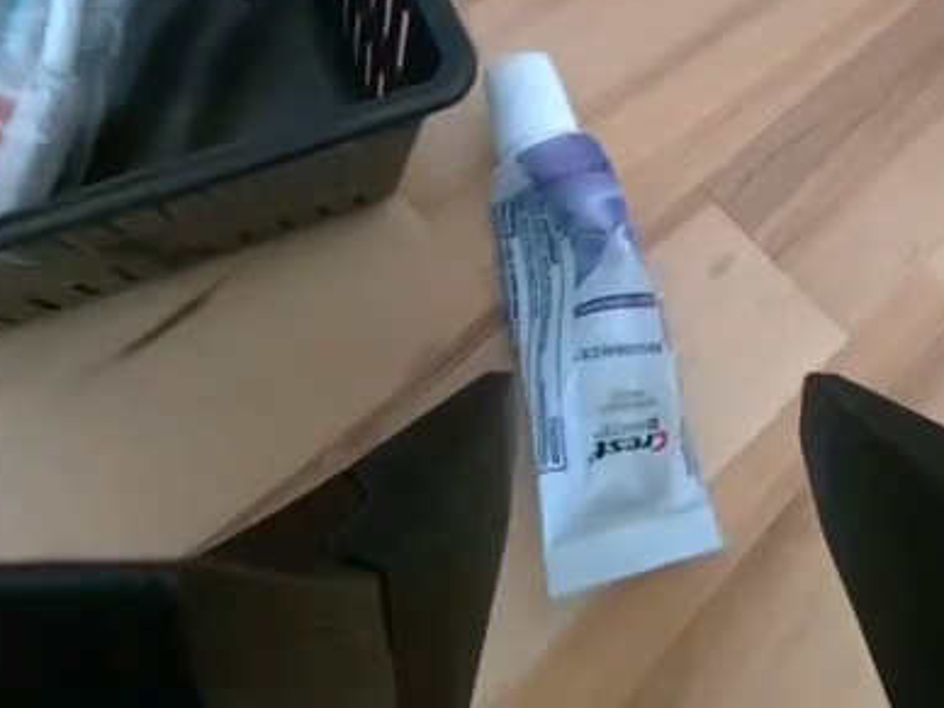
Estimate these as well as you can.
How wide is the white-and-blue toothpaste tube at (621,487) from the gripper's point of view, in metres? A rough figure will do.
0.03
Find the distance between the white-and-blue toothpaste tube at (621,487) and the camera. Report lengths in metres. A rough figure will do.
0.14
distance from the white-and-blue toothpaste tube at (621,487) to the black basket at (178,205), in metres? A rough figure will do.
0.08
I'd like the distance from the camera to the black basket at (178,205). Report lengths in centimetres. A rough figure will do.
11
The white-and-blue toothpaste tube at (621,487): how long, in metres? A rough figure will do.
0.10
